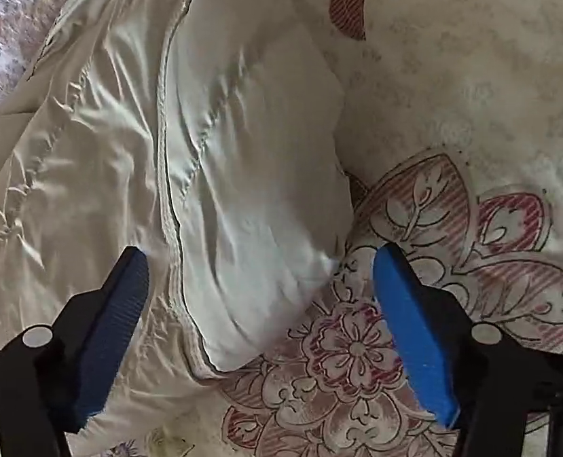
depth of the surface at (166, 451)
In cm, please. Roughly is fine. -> 20 cm
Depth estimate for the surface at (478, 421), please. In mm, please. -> 60 mm
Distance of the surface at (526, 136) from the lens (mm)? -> 111 mm
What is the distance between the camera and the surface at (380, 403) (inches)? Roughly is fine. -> 5 in
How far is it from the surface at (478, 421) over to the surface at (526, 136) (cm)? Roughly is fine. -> 9 cm
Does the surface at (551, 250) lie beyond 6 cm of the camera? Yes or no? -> yes
